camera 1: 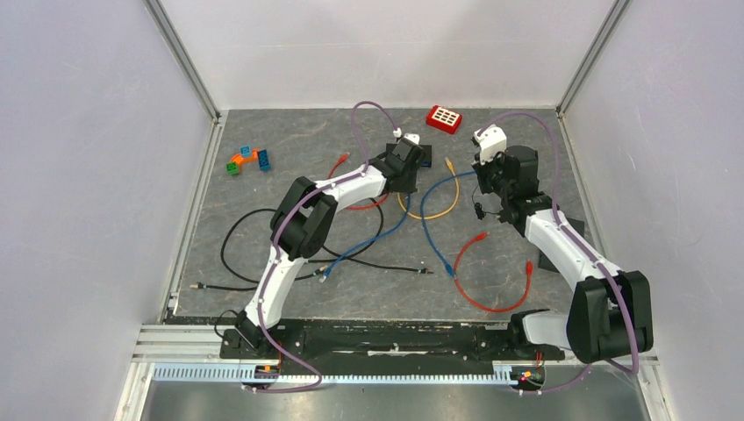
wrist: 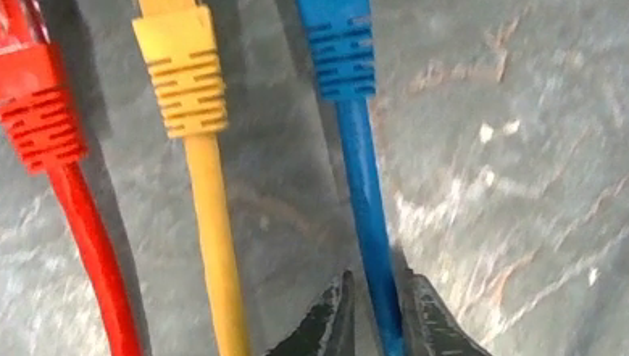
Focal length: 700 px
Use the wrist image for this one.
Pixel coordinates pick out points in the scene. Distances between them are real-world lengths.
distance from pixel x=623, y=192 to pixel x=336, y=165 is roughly 7 cm
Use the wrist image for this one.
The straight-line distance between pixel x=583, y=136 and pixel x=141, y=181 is 10 cm.
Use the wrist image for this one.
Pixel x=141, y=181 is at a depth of 15 cm.
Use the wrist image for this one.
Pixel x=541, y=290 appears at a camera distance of 16 cm.
